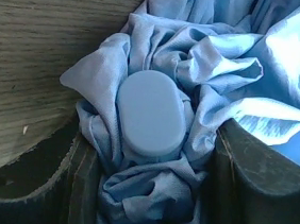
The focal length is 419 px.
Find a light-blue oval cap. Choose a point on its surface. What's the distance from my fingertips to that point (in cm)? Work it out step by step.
Where the fingertips would meet: at (153, 103), depth: about 14.9 cm
Light-blue oval cap: at (149, 113), depth: about 10.3 cm
Forward = object depth - fingertip depth = 10.3 - 14.9 = -4.6 cm
Right of the fingertips: about 0.0 cm
Down from the fingertips: about -0.3 cm
Total distance = sqrt(forward^2 + right^2 + down^2) = sqrt((-4.6)^2 + 0.0^2 + (-0.3)^2) = 4.6 cm
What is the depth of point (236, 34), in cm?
13.0
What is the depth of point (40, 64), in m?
0.119
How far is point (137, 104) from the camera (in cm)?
10.5
